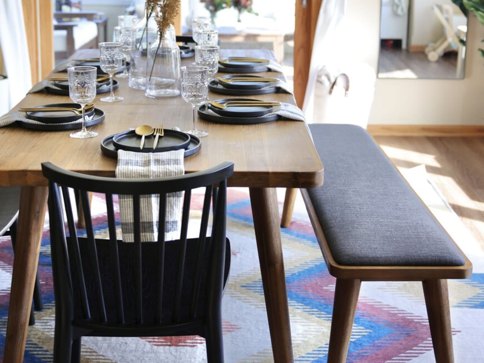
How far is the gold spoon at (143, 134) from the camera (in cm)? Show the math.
Edges: (141, 125), (141, 149)
Physical span across the line of sight ≈ 6.8 cm
Span in pixels = 149 - 125 = 24 px
Focal length ≈ 720 px
Distance from the camera = focal length · physical span / span in pixels = 720 · 6.8 / 24 = 204.0 cm
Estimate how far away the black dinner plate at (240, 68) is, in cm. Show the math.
Edges: (218, 66), (269, 70)
Physical span across the line of sight ≈ 21.7 cm
Span in pixels = √((269 - 218)² + (70 - 66)²) = 51 px
Distance from the camera = focal length · physical span / span in pixels = 720 · 21.7 / 51 = 306.4 cm
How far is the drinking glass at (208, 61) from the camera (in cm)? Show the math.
Edges: (210, 45), (210, 79)
Physical span across the line of sight ≈ 11.6 cm
Span in pixels = 79 - 45 = 34 px
Distance from the camera = focal length · physical span / span in pixels = 720 · 11.6 / 34 = 245.6 cm
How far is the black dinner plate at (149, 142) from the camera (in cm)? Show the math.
Edges: (112, 140), (190, 140)
Physical span across the line of sight ≈ 21.6 cm
Span in pixels = 190 - 112 = 78 px
Distance from the camera = focal length · physical span / span in pixels = 720 · 21.6 / 78 = 199.4 cm
